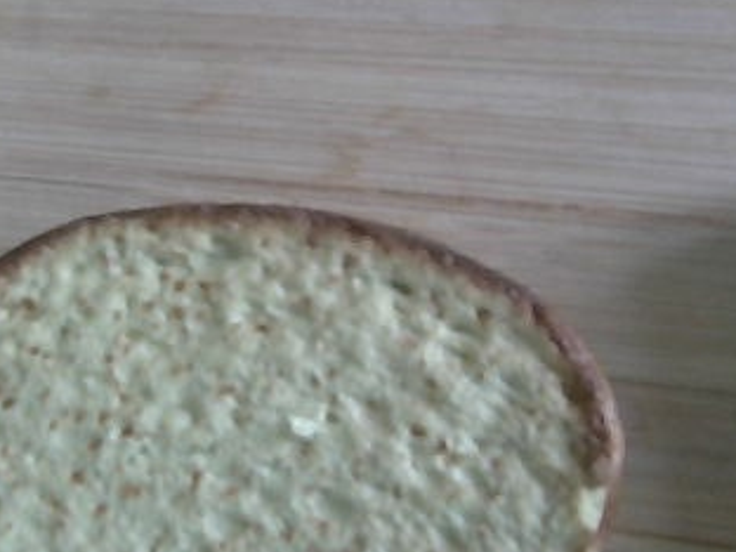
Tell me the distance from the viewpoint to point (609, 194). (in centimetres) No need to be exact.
17 cm

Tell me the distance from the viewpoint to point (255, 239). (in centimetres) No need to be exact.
16 cm

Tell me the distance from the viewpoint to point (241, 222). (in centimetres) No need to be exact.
16 cm

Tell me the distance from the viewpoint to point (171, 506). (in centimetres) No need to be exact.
16 cm

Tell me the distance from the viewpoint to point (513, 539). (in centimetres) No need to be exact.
15 cm

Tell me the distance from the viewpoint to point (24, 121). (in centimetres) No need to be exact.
18 cm

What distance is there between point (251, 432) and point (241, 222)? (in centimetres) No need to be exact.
3 cm

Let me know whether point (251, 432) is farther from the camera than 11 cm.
Yes

